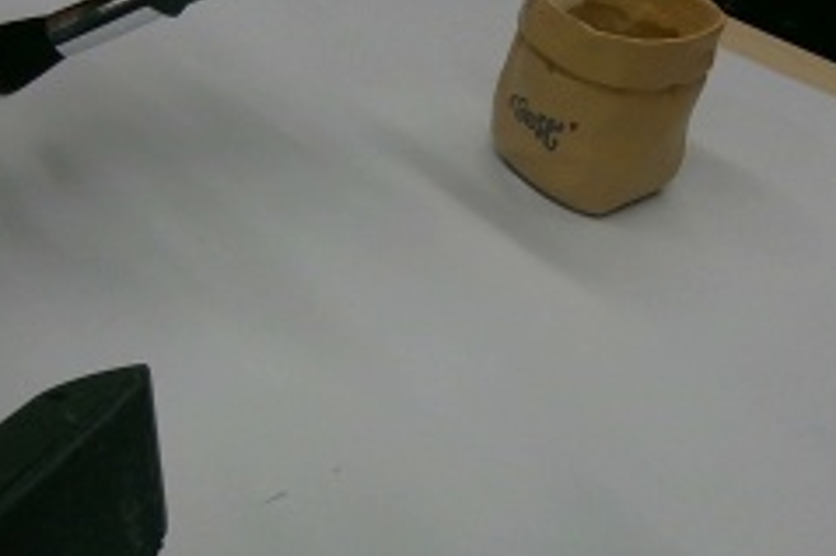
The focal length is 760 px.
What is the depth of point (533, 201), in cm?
32.4
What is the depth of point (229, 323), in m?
0.258
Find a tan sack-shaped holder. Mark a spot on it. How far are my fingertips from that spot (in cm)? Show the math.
Where the fingertips would meet: at (506, 406), depth ≈ 11.2 cm
Tan sack-shaped holder: at (610, 61), depth ≈ 27.0 cm
Forward = object depth − fingertip depth = 27.0 − 11.2 = 15.8 cm
Right of the fingertips ≈ 5.0 cm
Down from the fingertips ≈ -11.2 cm
Straight-line distance = √(forward² + right² + down²) = √(15.8² + 5.0² + (-11.2)²) = 20.0 cm
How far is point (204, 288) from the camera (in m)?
0.269
